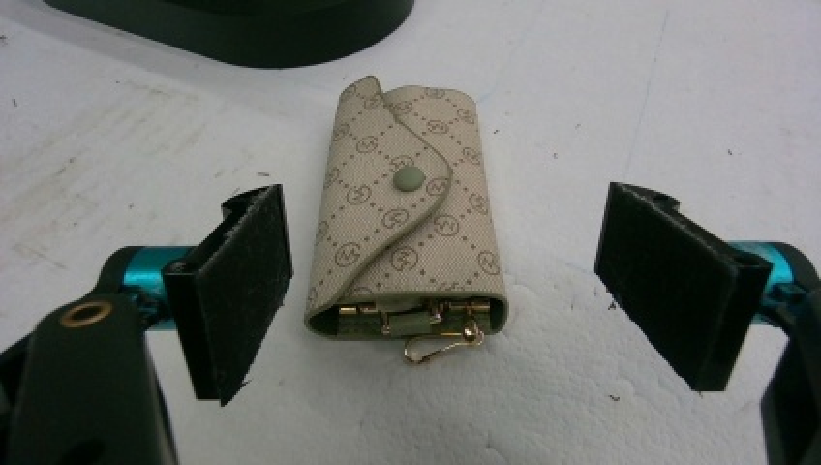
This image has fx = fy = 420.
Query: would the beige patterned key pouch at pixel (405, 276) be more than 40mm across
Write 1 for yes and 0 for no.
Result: 1
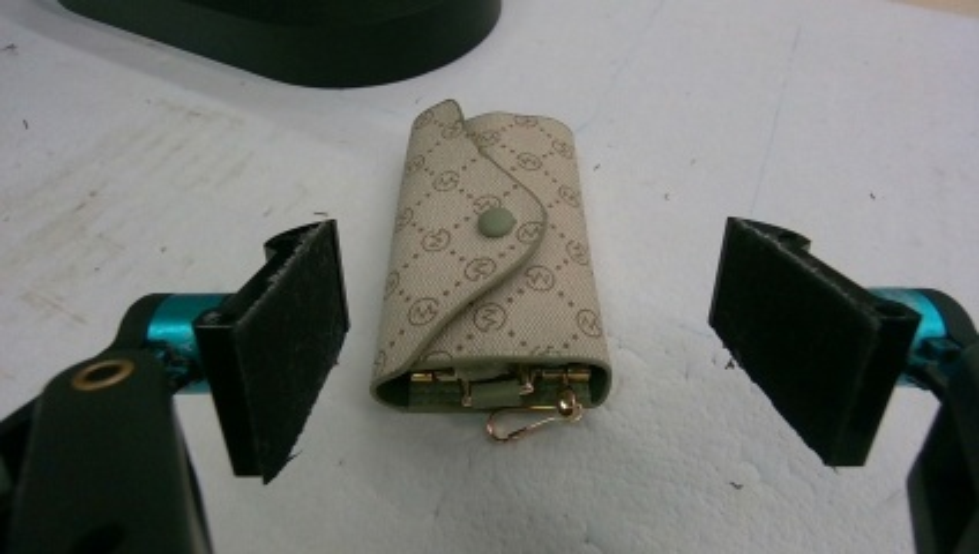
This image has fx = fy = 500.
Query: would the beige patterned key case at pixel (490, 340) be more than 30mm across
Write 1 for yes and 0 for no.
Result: 1
